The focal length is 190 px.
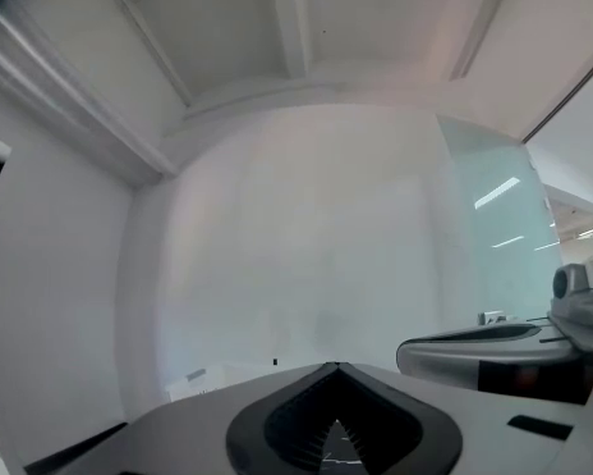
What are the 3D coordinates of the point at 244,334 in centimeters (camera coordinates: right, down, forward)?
(-28.7, 49.9, 93.9)

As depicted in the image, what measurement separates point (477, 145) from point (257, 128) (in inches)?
61.63

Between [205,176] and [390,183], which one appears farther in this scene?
[205,176]

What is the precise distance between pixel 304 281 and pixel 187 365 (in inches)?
34.60

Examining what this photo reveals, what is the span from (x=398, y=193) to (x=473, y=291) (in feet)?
2.288

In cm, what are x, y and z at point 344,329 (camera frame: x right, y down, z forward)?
(22.3, 44.6, 84.5)

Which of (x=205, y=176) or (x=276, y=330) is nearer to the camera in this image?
(x=276, y=330)

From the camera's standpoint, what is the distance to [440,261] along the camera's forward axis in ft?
2.749

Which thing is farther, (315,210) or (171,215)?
(171,215)

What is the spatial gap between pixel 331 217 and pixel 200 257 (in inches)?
31.67

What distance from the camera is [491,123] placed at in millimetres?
1179

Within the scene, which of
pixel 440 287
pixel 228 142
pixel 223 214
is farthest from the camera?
pixel 228 142

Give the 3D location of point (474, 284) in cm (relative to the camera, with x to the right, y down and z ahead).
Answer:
(95.2, 22.9, 74.7)

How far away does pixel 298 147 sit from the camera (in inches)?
48.46

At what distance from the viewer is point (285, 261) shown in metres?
1.011

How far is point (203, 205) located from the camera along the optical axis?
124.3 centimetres

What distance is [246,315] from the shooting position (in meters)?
0.969

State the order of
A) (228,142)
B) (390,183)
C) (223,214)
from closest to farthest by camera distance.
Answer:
(390,183)
(223,214)
(228,142)

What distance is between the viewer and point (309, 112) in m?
1.330

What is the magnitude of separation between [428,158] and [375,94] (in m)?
0.899

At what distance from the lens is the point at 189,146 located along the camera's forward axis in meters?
1.477

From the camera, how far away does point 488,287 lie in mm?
714

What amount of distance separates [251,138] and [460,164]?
4.615ft
